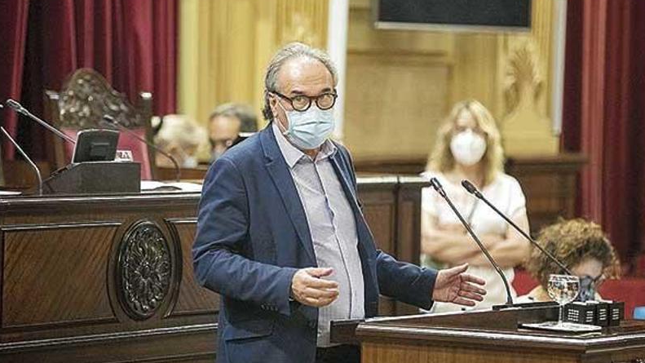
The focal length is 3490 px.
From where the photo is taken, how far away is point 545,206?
811 inches

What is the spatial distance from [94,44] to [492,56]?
5.28 metres

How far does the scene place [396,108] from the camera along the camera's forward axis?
67.4 ft

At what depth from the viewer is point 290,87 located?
9.07 m

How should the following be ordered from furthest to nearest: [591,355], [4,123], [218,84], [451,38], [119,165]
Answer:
[451,38]
[218,84]
[4,123]
[119,165]
[591,355]

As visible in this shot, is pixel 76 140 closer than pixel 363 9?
Yes

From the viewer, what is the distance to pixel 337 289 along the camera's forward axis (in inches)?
334

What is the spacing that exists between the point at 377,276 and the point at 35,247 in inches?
58.9

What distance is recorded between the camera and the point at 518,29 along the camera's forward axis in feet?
64.5

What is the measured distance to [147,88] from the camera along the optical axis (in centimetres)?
1639

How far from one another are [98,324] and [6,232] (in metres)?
0.66

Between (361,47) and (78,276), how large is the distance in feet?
29.8

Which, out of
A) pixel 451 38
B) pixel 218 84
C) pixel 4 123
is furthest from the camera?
pixel 451 38

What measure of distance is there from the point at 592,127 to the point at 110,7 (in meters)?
6.72

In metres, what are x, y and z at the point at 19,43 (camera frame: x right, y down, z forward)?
(-1.30, -0.59, 15.03)

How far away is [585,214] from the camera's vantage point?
2212 centimetres

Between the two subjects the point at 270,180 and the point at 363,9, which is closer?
the point at 270,180

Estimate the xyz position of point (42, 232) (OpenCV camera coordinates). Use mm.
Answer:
(-862, 156, 10752)

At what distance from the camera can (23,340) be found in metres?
10.7

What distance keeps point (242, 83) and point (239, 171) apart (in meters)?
8.76

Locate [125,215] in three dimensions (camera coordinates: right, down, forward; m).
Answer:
(-0.64, 0.11, 11.28)

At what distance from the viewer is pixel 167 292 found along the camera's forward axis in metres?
11.5

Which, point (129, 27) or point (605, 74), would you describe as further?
point (605, 74)
